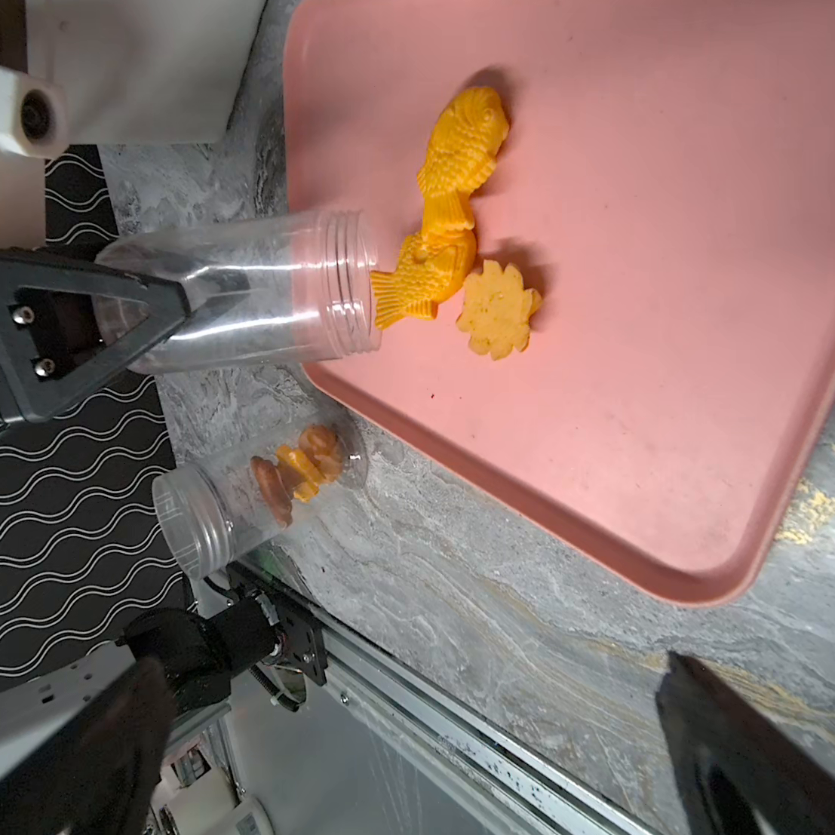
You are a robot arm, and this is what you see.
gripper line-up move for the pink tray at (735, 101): Right: 10 cm and up: 10 cm.
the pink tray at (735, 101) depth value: 16 cm.
